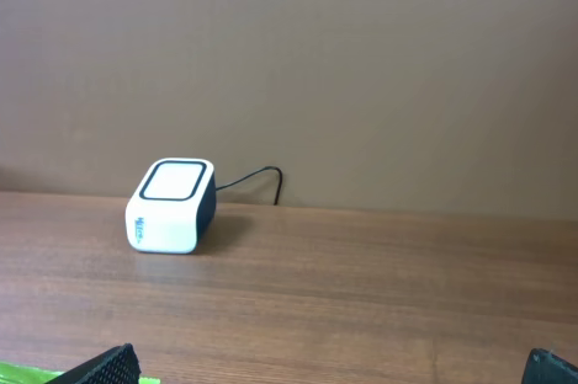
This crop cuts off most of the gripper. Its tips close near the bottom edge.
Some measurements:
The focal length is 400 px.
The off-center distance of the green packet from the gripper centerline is 23cm left.
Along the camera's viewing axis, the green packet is 28cm out.
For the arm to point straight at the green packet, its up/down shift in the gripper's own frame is 15cm down.
